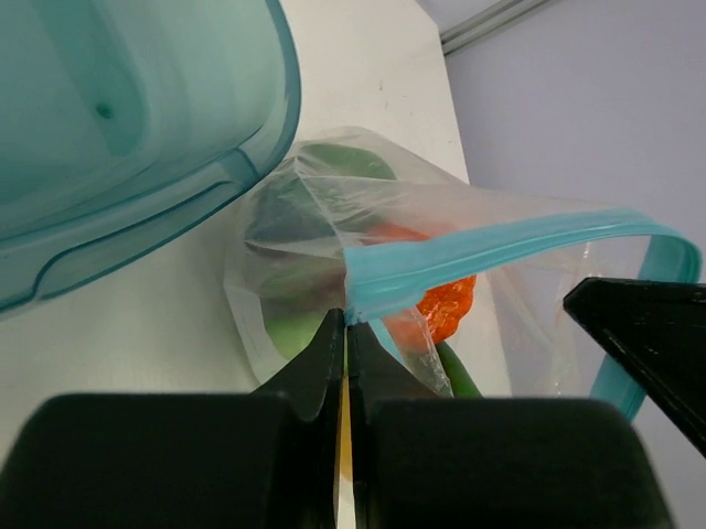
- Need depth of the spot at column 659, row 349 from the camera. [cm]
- Approx. 11.4 cm
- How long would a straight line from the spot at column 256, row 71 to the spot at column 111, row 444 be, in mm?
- Approx. 211 mm
